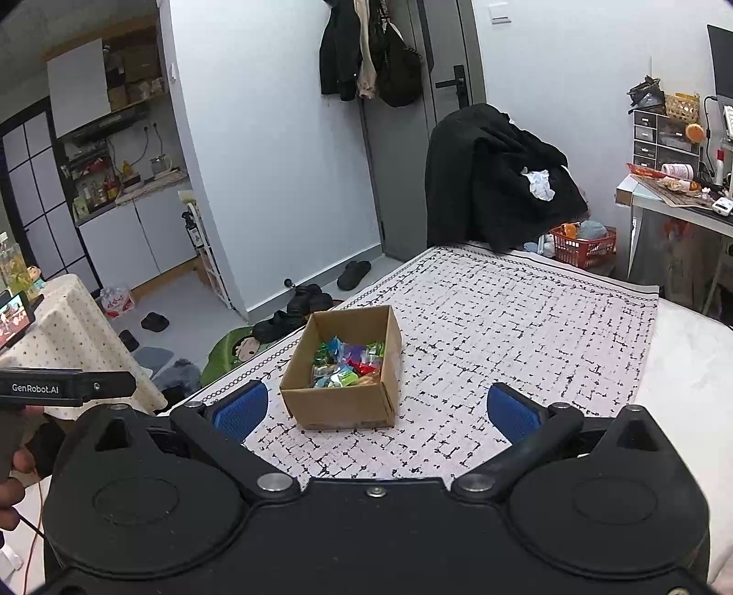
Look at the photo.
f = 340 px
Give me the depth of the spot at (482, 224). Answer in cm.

Roughly 87.2cm.

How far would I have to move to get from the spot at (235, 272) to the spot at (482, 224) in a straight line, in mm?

Roughly 1201mm.

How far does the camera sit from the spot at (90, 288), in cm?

226.8cm, roughly.

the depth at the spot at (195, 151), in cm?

Depth: 124.5cm.

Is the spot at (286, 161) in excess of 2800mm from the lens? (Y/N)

N

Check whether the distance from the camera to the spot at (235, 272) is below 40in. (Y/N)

N

